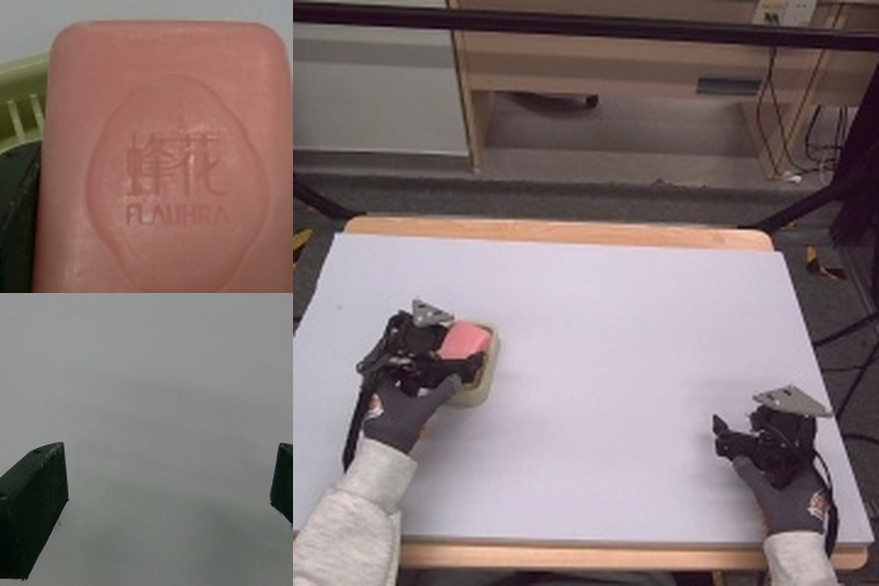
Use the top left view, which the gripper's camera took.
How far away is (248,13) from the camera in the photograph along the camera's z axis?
0.225 meters

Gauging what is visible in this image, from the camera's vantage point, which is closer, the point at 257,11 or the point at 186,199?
the point at 186,199

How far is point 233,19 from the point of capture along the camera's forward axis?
22.3 centimetres

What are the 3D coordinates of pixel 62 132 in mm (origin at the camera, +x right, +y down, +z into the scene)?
(-16, -3, 84)

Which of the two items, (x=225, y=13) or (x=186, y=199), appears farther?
(x=225, y=13)

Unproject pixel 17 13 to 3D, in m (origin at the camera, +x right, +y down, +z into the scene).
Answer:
(-0.063, -0.065, 0.215)

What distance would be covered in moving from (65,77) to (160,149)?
24mm

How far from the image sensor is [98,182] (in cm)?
8.0

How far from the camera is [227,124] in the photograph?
8.5 cm

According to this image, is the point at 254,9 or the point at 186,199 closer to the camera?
the point at 186,199

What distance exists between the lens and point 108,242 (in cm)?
7.6

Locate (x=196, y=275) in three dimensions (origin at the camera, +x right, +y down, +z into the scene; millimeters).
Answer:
(8, 21, 75)

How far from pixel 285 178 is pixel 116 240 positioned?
3.3 centimetres

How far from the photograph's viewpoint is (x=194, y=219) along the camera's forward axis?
0.078m

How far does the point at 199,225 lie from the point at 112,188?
0.016 metres

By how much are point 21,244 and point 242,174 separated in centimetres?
4.1

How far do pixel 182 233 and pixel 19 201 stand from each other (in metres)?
0.028

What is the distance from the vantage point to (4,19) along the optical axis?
212mm

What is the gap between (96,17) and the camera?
21.7 centimetres

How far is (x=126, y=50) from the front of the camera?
89 mm

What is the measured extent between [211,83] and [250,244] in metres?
0.031
